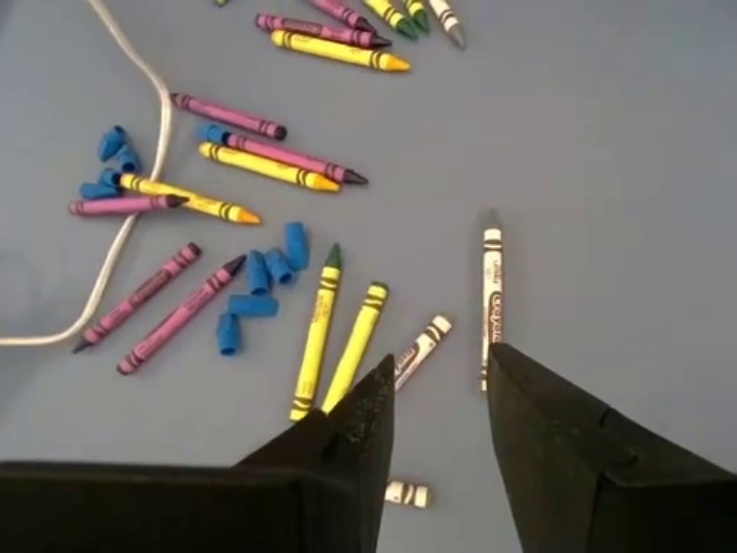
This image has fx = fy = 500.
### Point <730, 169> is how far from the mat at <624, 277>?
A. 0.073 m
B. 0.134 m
A

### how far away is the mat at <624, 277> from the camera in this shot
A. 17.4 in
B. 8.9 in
B

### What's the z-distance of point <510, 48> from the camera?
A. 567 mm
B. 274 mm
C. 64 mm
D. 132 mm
B

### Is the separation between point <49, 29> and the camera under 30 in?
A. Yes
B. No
A

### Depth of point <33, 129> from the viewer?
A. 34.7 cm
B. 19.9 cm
A

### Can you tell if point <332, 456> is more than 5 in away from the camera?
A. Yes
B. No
B

